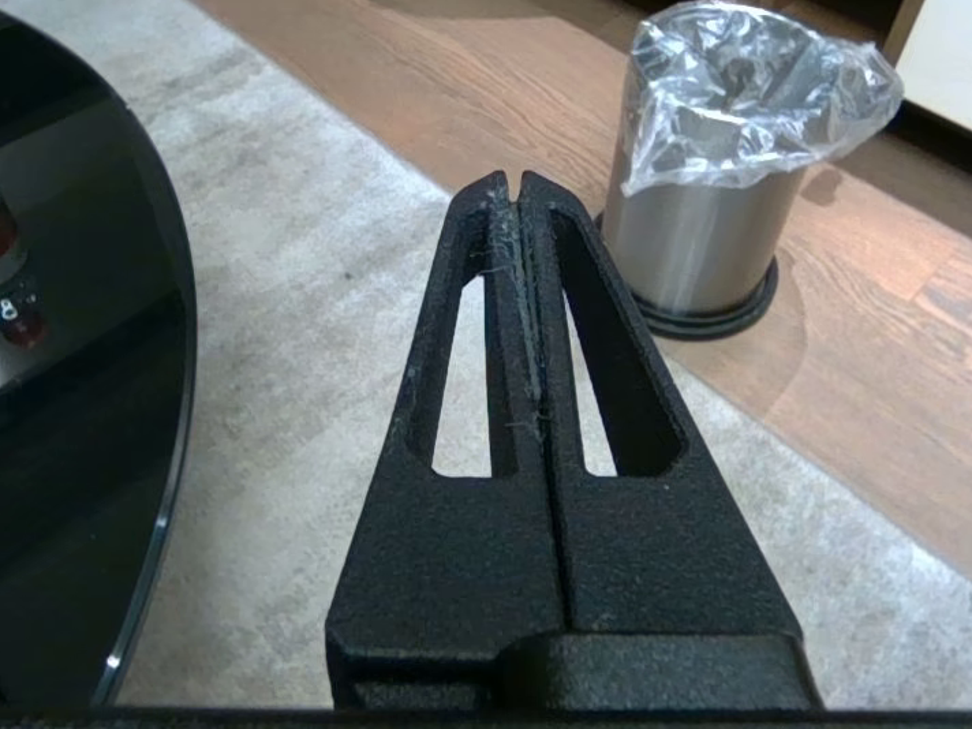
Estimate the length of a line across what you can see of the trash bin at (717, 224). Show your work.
Real size ≈ 36.3 cm
Endpoints: (681, 337), (784, 16)
Apparent size = √((784 − 681)² + (337 − 16)²) = 337 px
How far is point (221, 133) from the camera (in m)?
1.282
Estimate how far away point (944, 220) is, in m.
1.143
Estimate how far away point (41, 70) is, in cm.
60.1
